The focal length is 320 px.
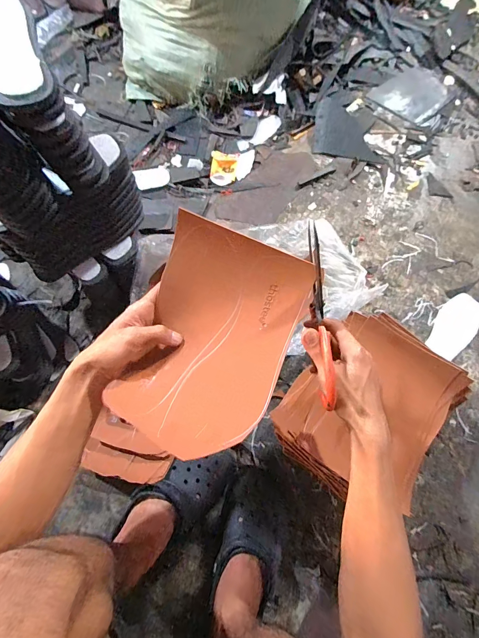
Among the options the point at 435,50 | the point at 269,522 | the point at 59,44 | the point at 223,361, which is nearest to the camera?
the point at 223,361

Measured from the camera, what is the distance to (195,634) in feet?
1.719

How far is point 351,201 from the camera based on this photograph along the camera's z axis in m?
0.778

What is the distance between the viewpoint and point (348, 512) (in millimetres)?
366

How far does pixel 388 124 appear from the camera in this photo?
839 millimetres

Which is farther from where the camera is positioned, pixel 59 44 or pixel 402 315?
pixel 59 44

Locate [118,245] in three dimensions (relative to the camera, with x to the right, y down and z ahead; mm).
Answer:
(-237, -144, 633)

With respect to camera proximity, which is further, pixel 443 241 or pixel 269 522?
pixel 443 241

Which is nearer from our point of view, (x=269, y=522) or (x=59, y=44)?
(x=269, y=522)

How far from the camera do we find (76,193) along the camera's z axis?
19.33 inches

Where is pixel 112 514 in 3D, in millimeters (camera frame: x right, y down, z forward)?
(-231, 357, 587)

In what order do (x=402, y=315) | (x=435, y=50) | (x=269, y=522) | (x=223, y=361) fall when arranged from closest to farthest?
(x=223, y=361) < (x=269, y=522) < (x=402, y=315) < (x=435, y=50)

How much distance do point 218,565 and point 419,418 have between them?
402mm

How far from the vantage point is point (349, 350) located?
379 mm

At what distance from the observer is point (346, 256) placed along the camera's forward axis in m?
0.705

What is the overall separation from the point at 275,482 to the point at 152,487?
8.60 inches

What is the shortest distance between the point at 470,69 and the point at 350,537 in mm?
1194

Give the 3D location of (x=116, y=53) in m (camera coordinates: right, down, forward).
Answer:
(-0.369, -0.797, 0.968)

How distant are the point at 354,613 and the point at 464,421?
458 millimetres

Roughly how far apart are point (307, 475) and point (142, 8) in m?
1.173

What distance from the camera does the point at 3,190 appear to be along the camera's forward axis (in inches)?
15.27

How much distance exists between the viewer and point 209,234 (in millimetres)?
379

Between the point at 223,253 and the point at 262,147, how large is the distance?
2.086 ft
